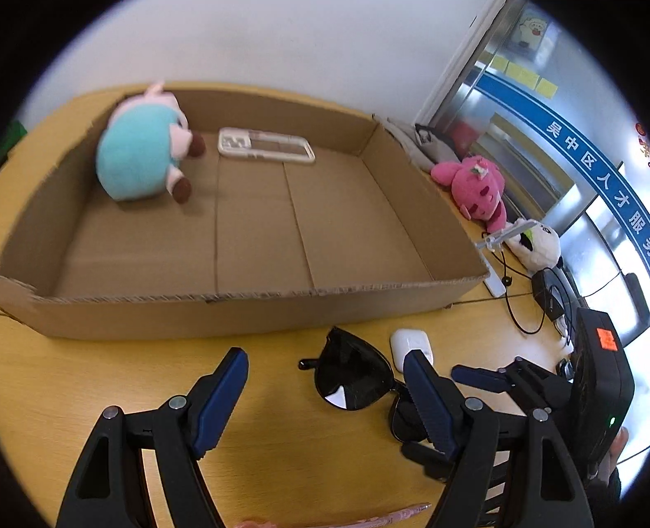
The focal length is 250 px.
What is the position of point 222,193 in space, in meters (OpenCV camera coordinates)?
(-0.116, -0.082, 0.264)

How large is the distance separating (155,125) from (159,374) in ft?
0.688

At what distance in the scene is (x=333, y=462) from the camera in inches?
5.63

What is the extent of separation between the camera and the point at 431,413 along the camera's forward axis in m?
0.074

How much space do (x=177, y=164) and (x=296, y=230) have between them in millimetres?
144

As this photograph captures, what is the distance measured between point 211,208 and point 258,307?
162mm

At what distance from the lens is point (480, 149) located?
0.756 m

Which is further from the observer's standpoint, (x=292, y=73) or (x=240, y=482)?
(x=292, y=73)

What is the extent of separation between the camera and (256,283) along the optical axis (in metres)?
0.209

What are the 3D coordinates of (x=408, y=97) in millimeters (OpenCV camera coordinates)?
(318, -649, 786)

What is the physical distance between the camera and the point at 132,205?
205mm

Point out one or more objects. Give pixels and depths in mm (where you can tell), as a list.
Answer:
- blue plush toy (138,158): 163 mm
- clear phone case (266,146)
- pink plush toy (476,187): 458 mm
- white plush toy (538,244): 455 mm

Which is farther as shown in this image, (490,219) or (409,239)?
(490,219)

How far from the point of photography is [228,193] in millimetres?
266

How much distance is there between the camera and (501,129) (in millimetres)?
647

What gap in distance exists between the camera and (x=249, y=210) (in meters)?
0.261

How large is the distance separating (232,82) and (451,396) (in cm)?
89.0

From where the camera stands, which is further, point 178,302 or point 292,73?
point 292,73
